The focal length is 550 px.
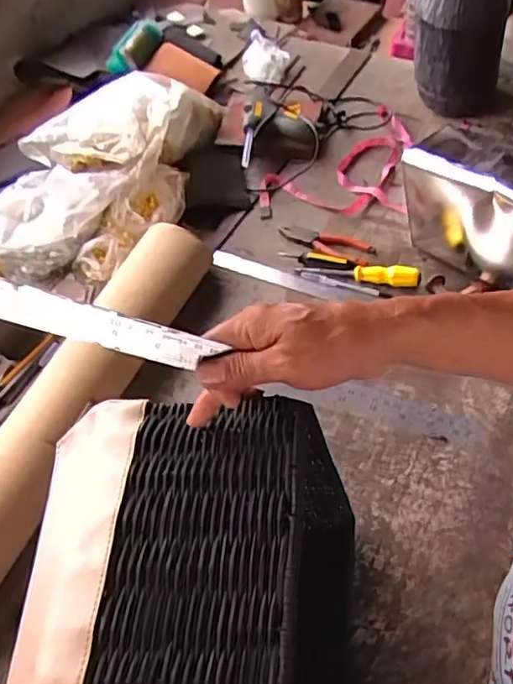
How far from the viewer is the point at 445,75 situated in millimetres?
1059

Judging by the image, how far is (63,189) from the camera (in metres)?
1.002

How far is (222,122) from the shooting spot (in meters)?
1.186

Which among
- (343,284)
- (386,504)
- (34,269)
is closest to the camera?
(386,504)

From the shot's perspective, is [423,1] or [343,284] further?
[423,1]

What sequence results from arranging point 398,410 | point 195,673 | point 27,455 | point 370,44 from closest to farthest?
point 195,673 → point 398,410 → point 27,455 → point 370,44

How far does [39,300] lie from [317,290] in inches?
23.99

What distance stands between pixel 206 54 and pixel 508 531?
1.183m

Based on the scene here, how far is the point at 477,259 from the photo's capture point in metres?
0.875

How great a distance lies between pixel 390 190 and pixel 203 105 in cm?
38.7

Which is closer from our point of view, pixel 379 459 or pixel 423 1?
pixel 379 459

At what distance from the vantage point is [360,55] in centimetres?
138.2

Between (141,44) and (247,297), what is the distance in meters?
0.698

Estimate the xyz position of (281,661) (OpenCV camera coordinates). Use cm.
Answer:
(1.4, 19.0, 30.1)

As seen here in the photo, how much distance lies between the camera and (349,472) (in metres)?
0.697

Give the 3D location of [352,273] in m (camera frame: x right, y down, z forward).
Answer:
(0.162, -0.102, 0.913)

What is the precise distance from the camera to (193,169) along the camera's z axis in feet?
3.737

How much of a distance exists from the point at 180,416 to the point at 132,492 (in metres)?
0.070

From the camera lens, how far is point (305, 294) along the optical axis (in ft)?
3.032

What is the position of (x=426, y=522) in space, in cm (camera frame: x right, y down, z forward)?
(21.2, 22.5, 63.1)

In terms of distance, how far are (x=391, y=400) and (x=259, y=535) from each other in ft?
0.452

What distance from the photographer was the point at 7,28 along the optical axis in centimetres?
146.9

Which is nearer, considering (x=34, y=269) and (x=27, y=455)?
(x=27, y=455)
